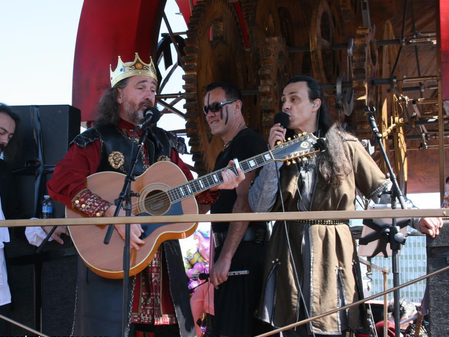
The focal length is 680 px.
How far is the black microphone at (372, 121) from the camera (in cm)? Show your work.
Opposite edges: (368, 105), (379, 139)
Actual size parallel to the image plane: about 17.7 cm
Apparent size = sqrt((379 - 368)^2 + (139 - 105)^2) = 36 px
Distance = focal length * actual size / apparent size = 680 * 17.7 / 36 = 334.3 cm
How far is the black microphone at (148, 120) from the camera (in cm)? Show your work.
Opposite edges: (151, 107), (139, 130)
Actual size parallel to the image plane: about 12.7 cm
Apparent size = sqrt((151 - 139)^2 + (130 - 107)^2) = 26 px
Distance = focal length * actual size / apparent size = 680 * 12.7 / 26 = 332.2 cm
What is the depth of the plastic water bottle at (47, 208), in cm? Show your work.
Opposite edges: (47, 194), (47, 218)
Actual size parallel to the image plane: about 14.9 cm
Apparent size = 218 - 194 = 24 px
Distance = focal length * actual size / apparent size = 680 * 14.9 / 24 = 422.2 cm
